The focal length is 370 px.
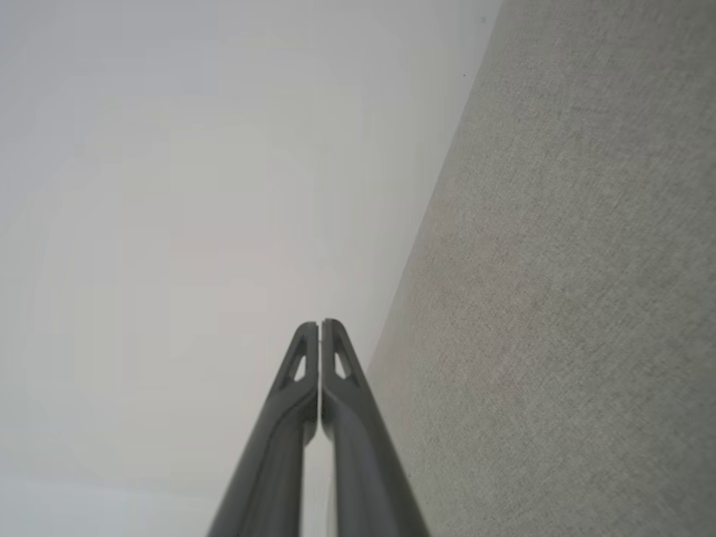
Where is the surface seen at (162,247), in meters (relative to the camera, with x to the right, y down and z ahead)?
(-0.297, -0.032, 0.529)

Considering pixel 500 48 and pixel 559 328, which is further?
pixel 500 48

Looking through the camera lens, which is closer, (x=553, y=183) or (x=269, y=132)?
(x=553, y=183)

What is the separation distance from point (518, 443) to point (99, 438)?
0.792 m

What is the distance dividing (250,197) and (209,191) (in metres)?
0.062

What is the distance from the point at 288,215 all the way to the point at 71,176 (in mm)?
307

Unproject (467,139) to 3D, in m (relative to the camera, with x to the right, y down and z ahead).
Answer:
(0.096, -0.115, 0.339)

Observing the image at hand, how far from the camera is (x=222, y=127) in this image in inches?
19.43

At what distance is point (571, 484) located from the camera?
0.573 feet

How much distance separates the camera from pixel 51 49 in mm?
388

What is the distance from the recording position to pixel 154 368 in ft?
2.026

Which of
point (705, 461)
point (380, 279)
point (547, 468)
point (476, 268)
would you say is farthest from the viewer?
point (380, 279)

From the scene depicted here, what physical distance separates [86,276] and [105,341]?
0.409 feet

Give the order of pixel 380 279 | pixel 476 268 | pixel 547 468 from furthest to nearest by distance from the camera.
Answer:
pixel 380 279
pixel 476 268
pixel 547 468

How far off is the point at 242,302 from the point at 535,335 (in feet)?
1.604

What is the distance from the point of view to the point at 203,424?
69.2cm

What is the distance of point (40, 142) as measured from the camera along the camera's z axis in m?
0.427

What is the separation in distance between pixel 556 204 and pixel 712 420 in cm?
11.9

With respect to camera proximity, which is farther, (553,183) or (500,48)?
(500,48)

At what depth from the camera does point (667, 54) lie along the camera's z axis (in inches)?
6.44

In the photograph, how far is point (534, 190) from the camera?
0.232m

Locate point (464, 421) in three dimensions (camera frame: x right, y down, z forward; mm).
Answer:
(70, 102, 255)

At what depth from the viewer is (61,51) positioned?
392mm
